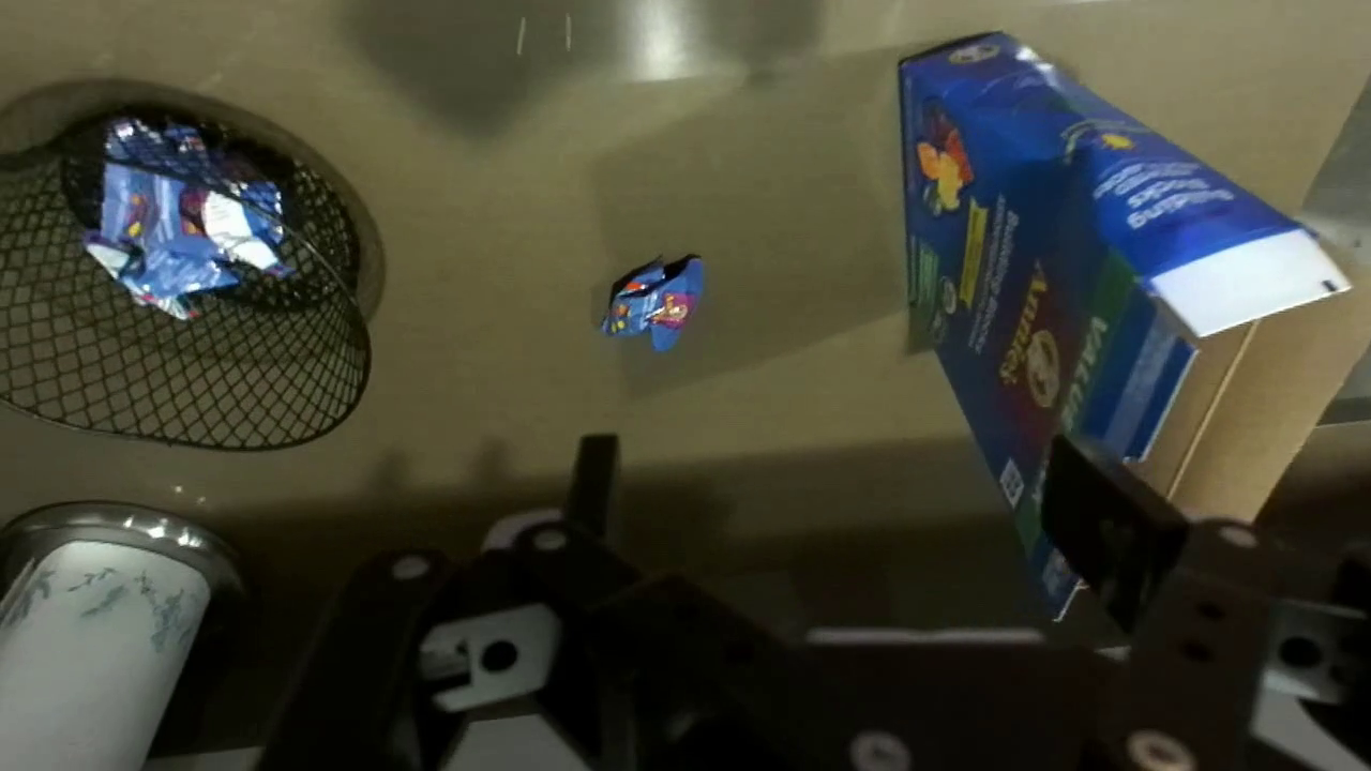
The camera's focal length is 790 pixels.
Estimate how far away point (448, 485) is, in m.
0.624
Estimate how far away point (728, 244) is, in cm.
49.8
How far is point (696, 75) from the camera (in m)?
0.424
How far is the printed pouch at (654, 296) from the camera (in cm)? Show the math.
True size ≈ 5.6 cm
Edges: (614, 283), (695, 309)
Size in the image = √((695 - 614)² + (309 - 283)²) = 85 px
Depth = focal length · true size / size in the image = 790 · 5.6 / 85 = 52.0 cm
